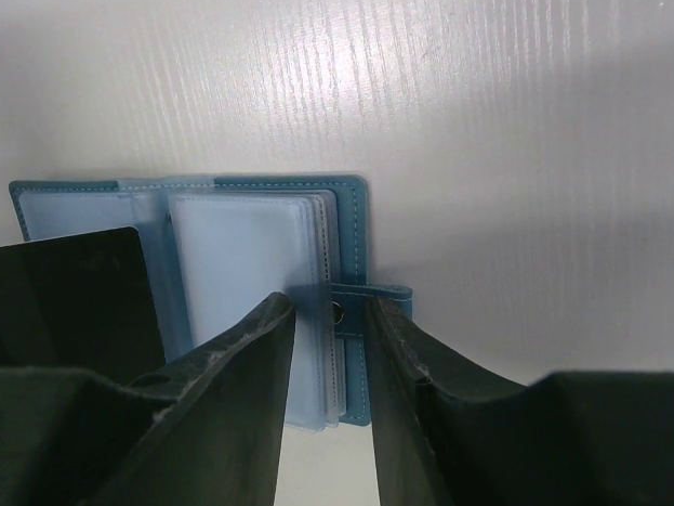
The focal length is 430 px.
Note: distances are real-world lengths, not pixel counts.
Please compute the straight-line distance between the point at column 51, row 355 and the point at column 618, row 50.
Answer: approximately 0.190 m
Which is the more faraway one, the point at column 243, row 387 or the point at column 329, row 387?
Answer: the point at column 329, row 387
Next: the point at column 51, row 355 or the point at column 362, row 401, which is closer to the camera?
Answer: the point at column 51, row 355
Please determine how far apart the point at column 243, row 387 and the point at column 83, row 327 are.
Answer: approximately 0.103 m
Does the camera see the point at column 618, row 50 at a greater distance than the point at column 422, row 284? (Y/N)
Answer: N
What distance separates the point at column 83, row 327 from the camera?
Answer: approximately 0.144 m
